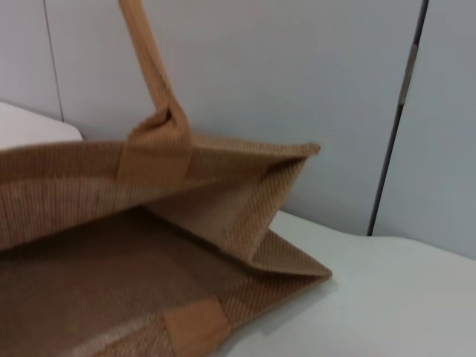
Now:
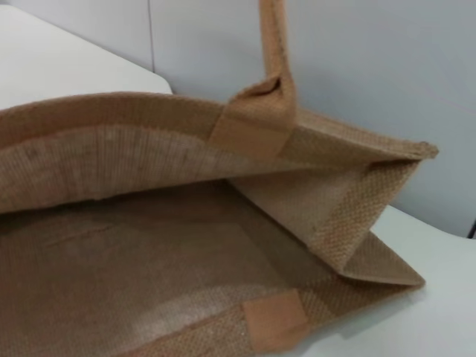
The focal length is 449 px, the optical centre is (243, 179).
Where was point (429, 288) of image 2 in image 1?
[337, 280]
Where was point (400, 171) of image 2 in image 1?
[292, 168]
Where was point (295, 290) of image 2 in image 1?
[214, 295]
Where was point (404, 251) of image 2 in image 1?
[313, 251]
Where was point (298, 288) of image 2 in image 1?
[217, 293]
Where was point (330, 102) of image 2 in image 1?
[234, 129]
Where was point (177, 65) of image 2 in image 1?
[86, 112]
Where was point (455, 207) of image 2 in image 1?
[353, 210]
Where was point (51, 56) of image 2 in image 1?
out of view
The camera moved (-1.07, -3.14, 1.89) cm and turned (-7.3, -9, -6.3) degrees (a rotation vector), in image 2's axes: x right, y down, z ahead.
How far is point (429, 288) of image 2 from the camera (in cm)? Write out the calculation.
In image 1: (337, 280)
Lens distortion: small
Without the rotation = (337, 280) rotated by (7.3, 9, 6.3) degrees = (402, 238)
Shift in y = 238 - 288 = -50 px
Pixels from centre = 238 - 179 = 59 px
Depth = (focal length × move down - pixels from centre × move ahead) / shift = (449 × (-3.14) - 59 × 1.89) / (-50) = (-1409.86 - 111.51) / (-50) = -1521.37 / (-50) = 30.4 cm
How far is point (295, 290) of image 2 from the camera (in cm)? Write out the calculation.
In image 1: (214, 295)
Lens distortion: small
Without the rotation = (214, 295) rotated by (7.3, 9, 6.3) degrees = (275, 236)
Shift in y = 236 - 290 = -54 px
Pixels from centre = 236 - 179 = 57 px
Depth = (focal length × move down - pixels from centre × move ahead) / shift = (449 × (-3.14) - 57 × 1.89) / (-54) = (-1409.86 - 107.73) / (-54) = -1517.59 / (-54) = 28.1 cm
